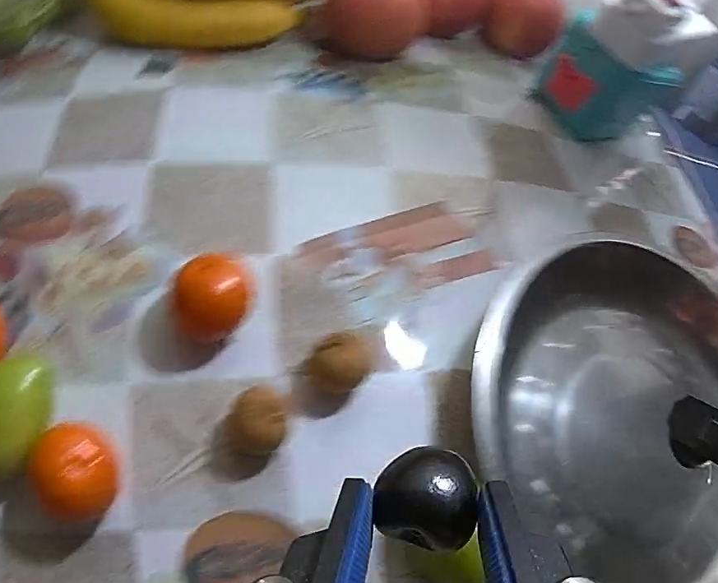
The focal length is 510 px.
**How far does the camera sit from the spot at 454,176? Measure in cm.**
29.7 centimetres.

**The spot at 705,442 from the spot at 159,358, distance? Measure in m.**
0.220 metres

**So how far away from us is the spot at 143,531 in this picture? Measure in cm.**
Somewhere near 16.8 centimetres.

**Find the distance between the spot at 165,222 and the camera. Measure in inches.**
9.4 inches, roughly.

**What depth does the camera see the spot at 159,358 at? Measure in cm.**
The spot at 159,358 sits about 20.6 centimetres away.

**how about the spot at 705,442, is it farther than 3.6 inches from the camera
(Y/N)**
Y.

